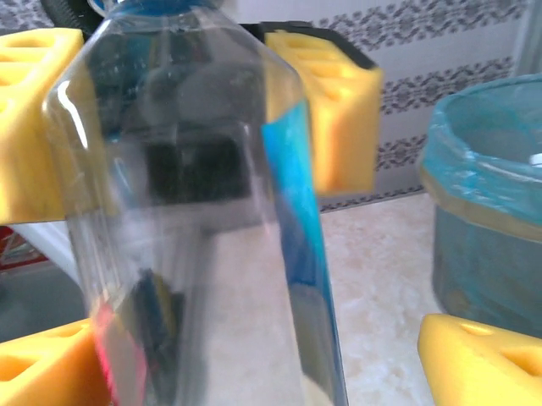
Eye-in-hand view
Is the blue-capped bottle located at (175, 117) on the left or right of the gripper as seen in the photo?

left

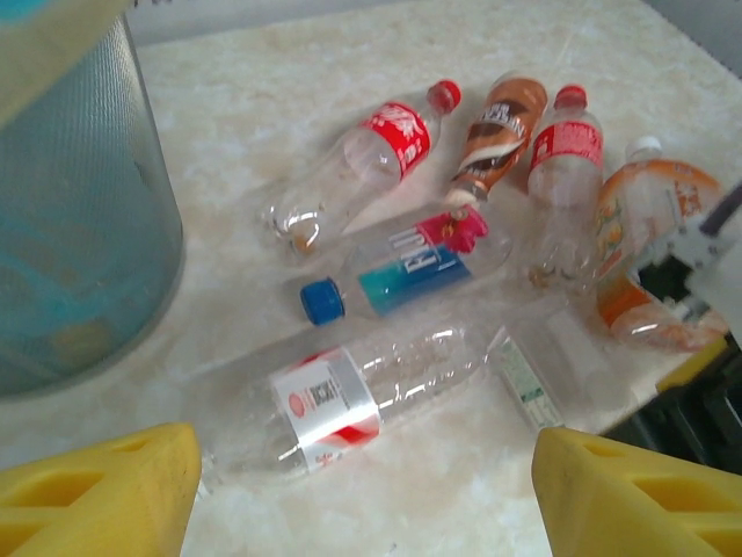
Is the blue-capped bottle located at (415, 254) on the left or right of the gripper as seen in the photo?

right

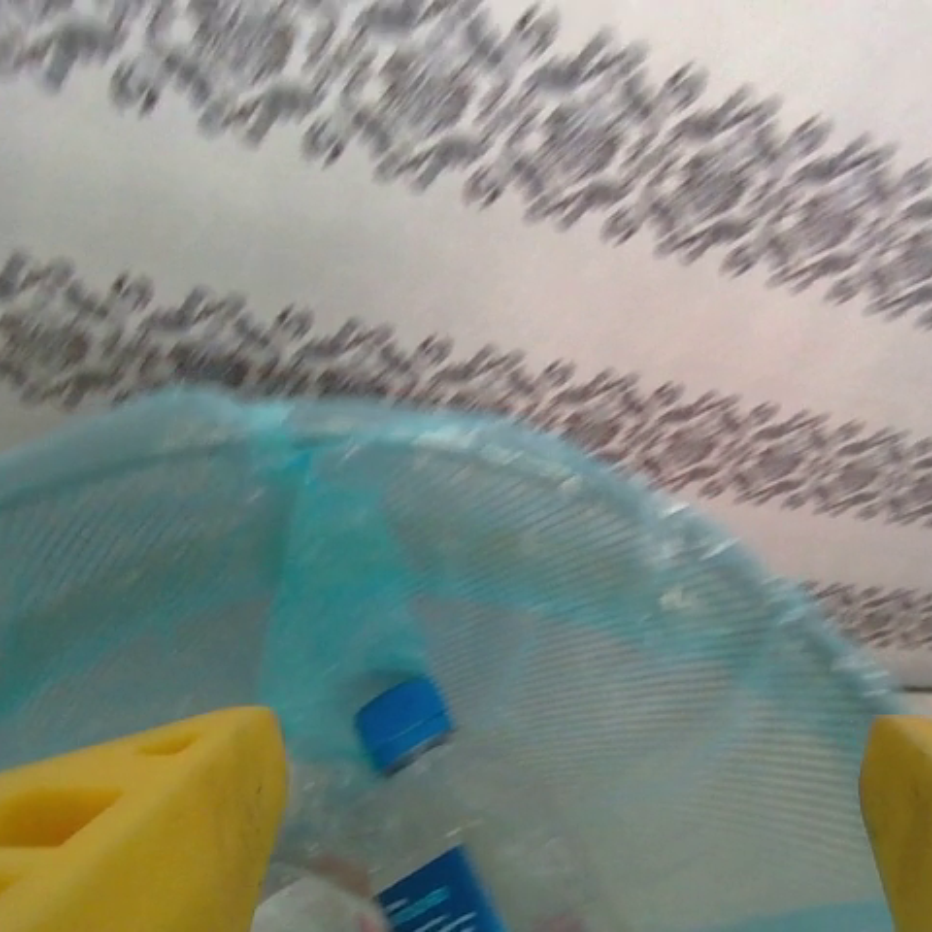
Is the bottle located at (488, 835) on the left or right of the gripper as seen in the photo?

left

